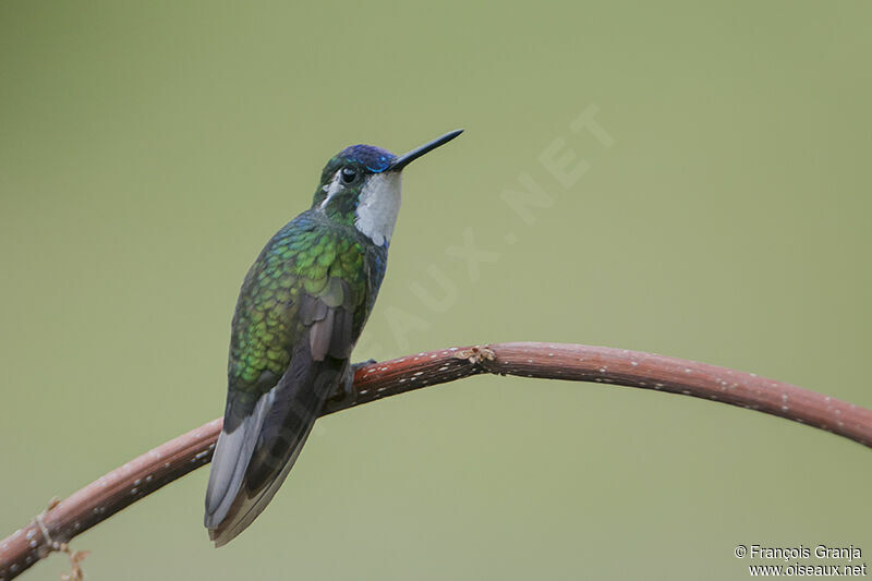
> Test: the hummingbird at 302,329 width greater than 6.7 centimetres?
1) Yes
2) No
2
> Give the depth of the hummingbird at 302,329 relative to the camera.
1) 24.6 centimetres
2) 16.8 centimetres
1
